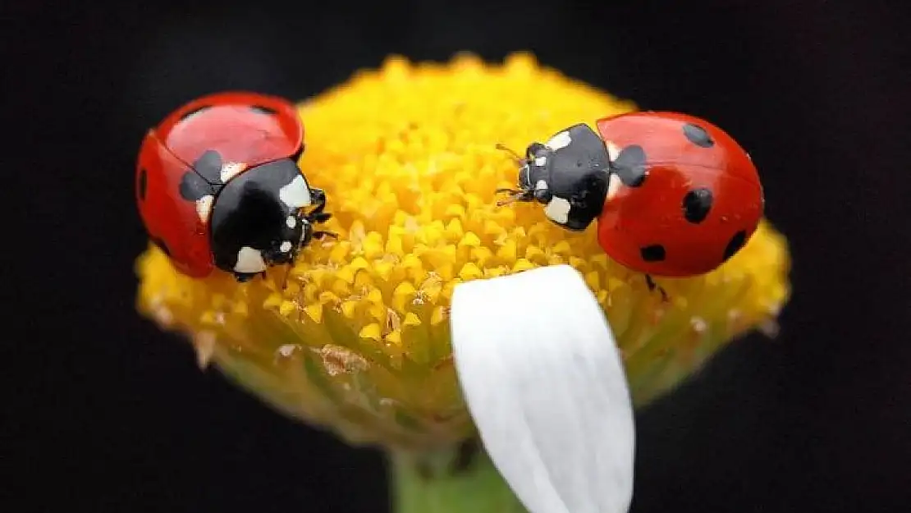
(1) How far is the red ladybug located at column 648, row 190 from me, looking through this camera?
Solution: Approximately 5.3 centimeters.
(2) How far from the camera would you say the yellow floret is?
Solution: Approximately 5.3 centimeters.
(3) how big is the yellow floret lengthwise
Solution: Approximately 1.8 centimeters.
